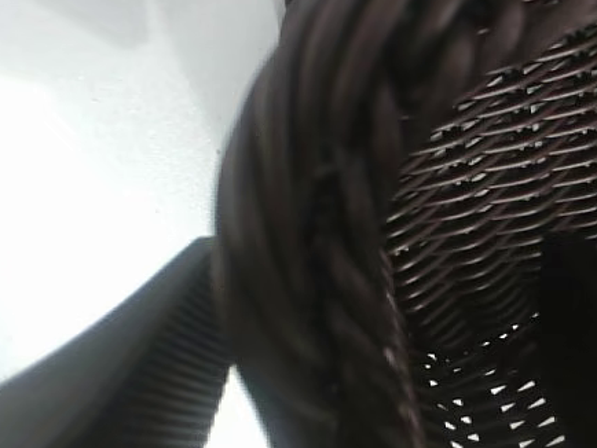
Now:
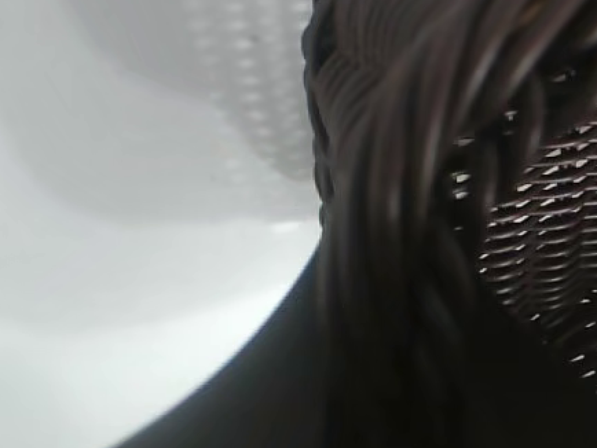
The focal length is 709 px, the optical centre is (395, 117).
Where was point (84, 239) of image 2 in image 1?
[130, 173]
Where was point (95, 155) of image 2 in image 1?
[198, 77]
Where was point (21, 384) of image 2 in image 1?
out of view
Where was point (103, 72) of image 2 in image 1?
out of view
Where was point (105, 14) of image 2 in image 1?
out of view
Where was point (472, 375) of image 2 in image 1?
on the gripper
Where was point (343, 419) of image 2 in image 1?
on the gripper
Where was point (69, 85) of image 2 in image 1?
out of view
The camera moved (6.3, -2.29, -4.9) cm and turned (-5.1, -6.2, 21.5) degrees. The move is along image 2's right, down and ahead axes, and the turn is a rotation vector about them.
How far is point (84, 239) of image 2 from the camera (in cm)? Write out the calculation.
Same point in image 1: (130, 173)
Lens distortion: small
Corrected for the turn = (130, 173) rotated by (5.1, 6.2, -21.5) degrees = (240, 186)
Disparity in x = 240 - 84 = 156 px
Pixels from centre = 240 - 395 = -155 px
Depth = (focal length × move right - pixels from centre × move ahead) / disparity = (709 × 6.3 - (-155) × (-4.9)) / 156 = (4466.7 - 759.5) / 156 = 3707.2 / 156 = 23.8 cm
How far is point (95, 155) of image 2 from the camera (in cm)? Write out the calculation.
Same point in image 1: (198, 77)
Lens distortion: small
Corrected for the turn = (198, 77) rotated by (5.1, 6.2, -21.5) degrees = (264, 76)
Disparity in x = 264 - 95 = 169 px
Pixels from centre = 264 - 395 = -131 px
Depth = (focal length × move right - pixels from centre × move ahead) / disparity = (709 × 6.3 - (-131) × (-4.9)) / 169 = (4466.7 - 641.9) / 169 = 3824.8 / 169 = 22.6 cm
